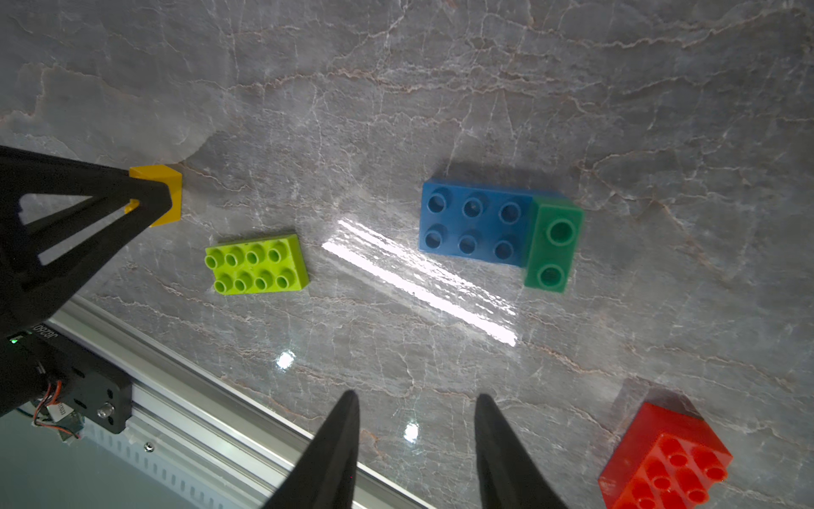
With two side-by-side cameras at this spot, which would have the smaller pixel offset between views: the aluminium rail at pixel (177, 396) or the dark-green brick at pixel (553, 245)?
the aluminium rail
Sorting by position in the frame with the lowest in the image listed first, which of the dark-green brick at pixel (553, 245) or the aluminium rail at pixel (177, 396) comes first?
the aluminium rail
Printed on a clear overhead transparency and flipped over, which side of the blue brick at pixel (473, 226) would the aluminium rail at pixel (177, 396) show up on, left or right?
right
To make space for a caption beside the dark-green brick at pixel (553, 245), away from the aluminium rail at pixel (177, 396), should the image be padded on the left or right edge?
right
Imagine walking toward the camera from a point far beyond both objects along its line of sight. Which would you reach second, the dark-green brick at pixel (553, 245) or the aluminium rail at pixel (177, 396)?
the dark-green brick
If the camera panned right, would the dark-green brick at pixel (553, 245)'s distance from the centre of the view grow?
no
